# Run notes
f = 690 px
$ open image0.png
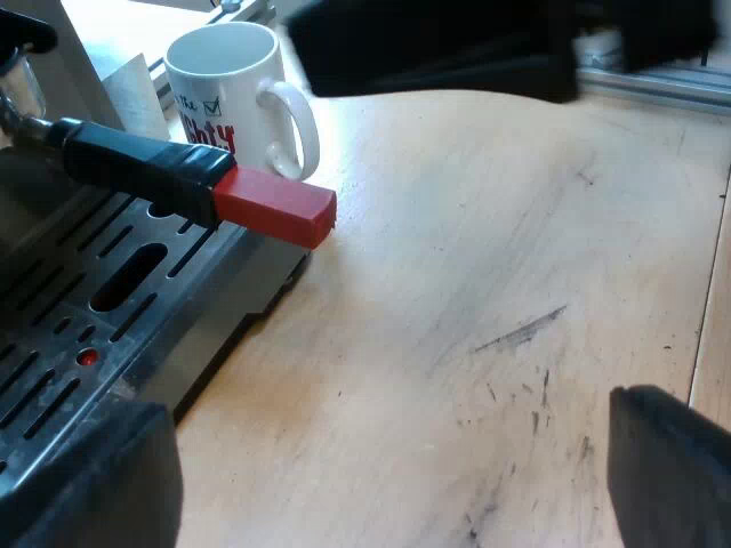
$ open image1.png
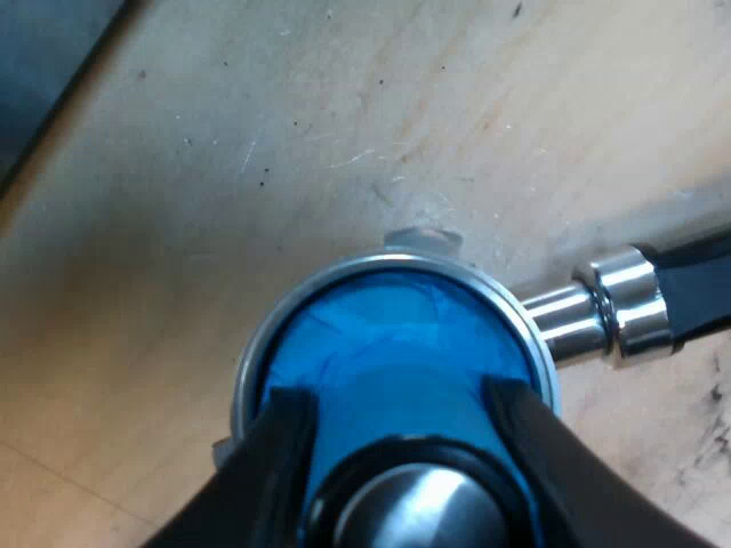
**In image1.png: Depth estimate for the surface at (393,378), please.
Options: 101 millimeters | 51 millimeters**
101 millimeters

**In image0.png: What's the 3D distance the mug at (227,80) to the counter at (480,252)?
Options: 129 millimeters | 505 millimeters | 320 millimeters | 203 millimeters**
203 millimeters

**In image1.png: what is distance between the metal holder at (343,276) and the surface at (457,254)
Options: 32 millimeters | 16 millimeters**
32 millimeters

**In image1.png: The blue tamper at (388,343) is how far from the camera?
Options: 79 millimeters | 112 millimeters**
112 millimeters

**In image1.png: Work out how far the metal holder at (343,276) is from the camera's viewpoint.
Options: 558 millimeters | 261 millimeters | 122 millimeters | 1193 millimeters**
122 millimeters

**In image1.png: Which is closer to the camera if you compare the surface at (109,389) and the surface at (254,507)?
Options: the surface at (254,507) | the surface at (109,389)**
the surface at (254,507)

